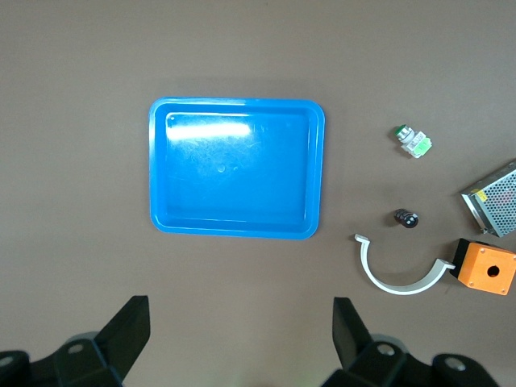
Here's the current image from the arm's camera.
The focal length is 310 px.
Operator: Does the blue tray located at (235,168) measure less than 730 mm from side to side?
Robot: Yes.
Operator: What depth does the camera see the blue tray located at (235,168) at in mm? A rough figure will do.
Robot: ~628 mm.
